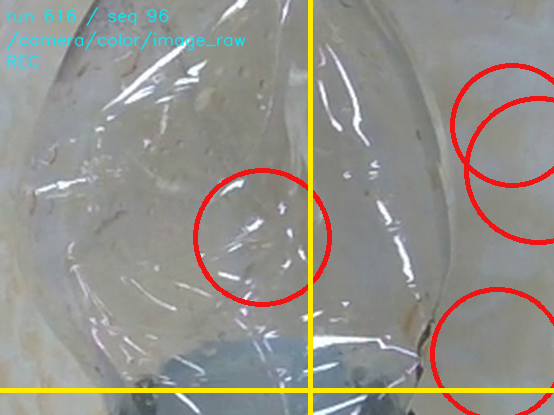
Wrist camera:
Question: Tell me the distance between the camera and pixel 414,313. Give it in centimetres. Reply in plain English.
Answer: The distance from the camera to pixel 414,313 comes out to 9.2 centimeters.

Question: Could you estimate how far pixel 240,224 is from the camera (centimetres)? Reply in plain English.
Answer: From the viewpoint of this photo, pixel 240,224 is 8.8 centimeters away.

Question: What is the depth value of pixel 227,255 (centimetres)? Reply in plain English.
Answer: Pixel 227,255 has a depth from the camera of 8.8 centimeters.

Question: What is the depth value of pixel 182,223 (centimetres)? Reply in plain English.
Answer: The depth of pixel 182,223 is 8.8 centimeters.

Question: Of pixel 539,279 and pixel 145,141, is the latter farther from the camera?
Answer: no

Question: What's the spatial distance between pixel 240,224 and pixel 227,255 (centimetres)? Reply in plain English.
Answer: The 3D distance between pixel 240,224 and pixel 227,255 comes to 0.4 centimeters.

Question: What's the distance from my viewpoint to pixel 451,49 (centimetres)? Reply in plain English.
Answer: The distance between the lens and pixel 451,49 is 30.2 centimeters.

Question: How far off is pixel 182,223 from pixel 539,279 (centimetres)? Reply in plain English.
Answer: Measured point to point, pixel 539,279 and pixel 182,223 are 21.3 centimeters apart.

